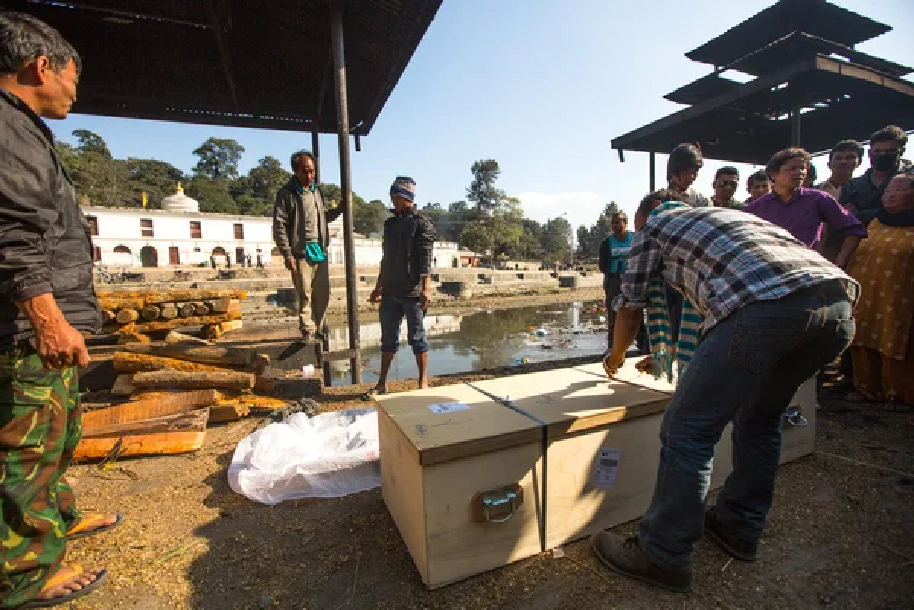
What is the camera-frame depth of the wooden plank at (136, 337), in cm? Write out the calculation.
Opposite edges: (118, 337), (150, 337)
Physical size across the line of sight: about 35.3 cm
Size in pixels = 150 - 118 = 32 px
Focal length: about 410 px
Distance = focal length * physical size / size in pixels = 410 * 35.3 / 32 = 452.3 cm
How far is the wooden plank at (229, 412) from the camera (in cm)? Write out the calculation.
Opposite edges: (209, 413), (250, 412)
Physical size across the line of sight: about 34.5 cm
Size in pixels = sqrt((250 - 209)^2 + (413 - 412)^2) = 41 px
Distance = focal length * physical size / size in pixels = 410 * 34.5 / 41 = 345.0 cm
